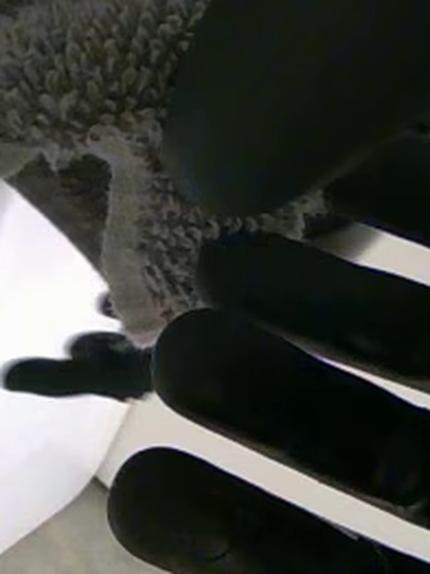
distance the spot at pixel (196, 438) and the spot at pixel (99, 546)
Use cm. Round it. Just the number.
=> 16
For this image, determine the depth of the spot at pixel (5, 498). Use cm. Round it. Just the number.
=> 76
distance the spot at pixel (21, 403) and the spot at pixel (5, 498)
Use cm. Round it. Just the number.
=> 15
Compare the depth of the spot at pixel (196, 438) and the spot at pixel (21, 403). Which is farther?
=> spot at pixel (196, 438)
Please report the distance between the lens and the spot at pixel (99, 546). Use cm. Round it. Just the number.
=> 91
